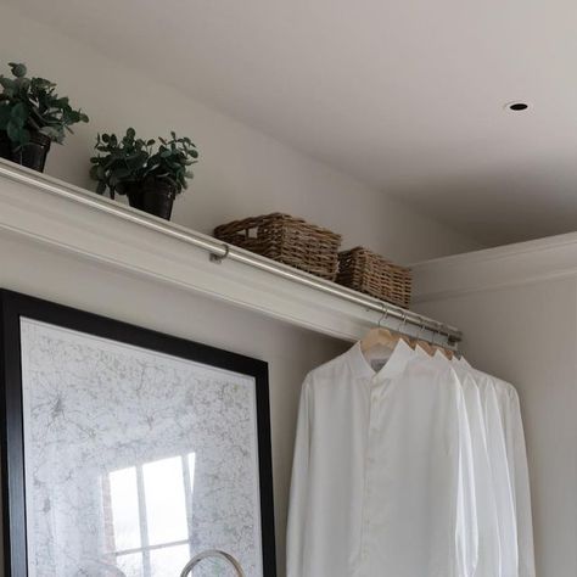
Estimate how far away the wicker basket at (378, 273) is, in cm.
326.8
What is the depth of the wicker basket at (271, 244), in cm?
299.4
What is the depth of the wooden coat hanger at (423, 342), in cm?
325.0
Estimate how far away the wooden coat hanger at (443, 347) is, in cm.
332.4
